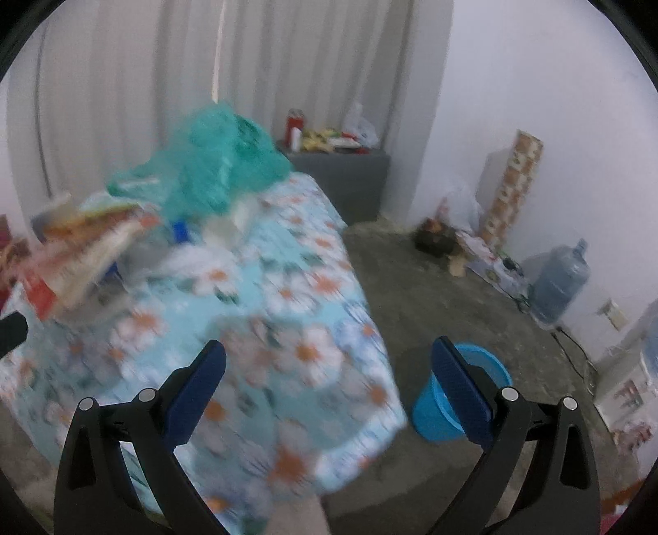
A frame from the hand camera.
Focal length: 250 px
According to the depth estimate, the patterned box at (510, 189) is 1025 millimetres from the camera.
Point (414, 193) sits 1272 millimetres from the camera.
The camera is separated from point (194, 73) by 744 millimetres.
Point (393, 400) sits 203 millimetres from the camera.
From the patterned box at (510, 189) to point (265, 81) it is 1340 millimetres.
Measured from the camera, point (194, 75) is 750 millimetres away.
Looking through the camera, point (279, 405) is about 182 millimetres away.
